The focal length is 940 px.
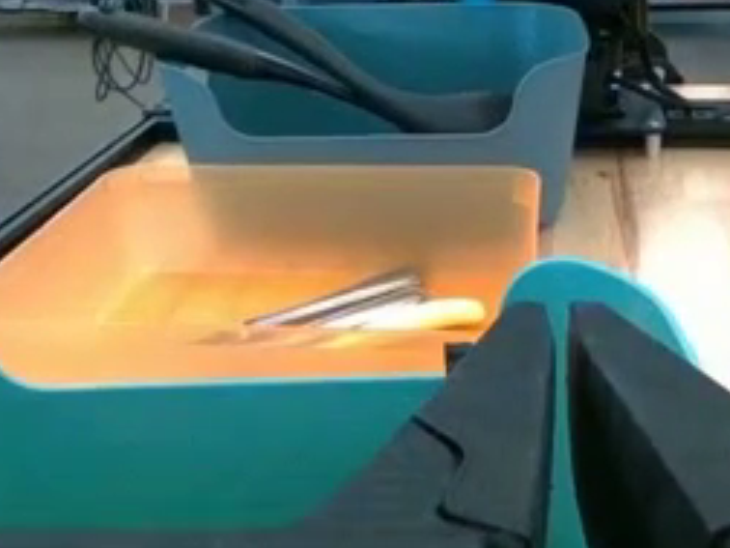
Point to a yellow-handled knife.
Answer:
(441, 317)

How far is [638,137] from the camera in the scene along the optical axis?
716 mm

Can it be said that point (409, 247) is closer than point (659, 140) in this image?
Yes

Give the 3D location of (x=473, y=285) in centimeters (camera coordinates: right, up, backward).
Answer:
(6.4, -0.6, -55.2)

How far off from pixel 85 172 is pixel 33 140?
2.794 meters

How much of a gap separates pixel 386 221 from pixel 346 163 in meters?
0.042

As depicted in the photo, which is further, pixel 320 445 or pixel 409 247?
pixel 409 247

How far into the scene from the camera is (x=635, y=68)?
75.0 cm

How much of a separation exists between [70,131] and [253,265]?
2.986m

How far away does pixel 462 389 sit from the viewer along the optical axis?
3.20 inches

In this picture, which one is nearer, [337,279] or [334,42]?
[337,279]

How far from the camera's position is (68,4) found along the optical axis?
7.059 feet

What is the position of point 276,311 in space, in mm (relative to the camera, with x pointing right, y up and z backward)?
(-48, -20, -537)

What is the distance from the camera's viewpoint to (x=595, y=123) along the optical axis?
0.725 meters

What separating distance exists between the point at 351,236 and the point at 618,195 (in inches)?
7.98

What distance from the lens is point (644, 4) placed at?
69.8cm

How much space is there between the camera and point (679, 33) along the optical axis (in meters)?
3.560

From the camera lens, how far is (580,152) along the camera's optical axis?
2.367 feet
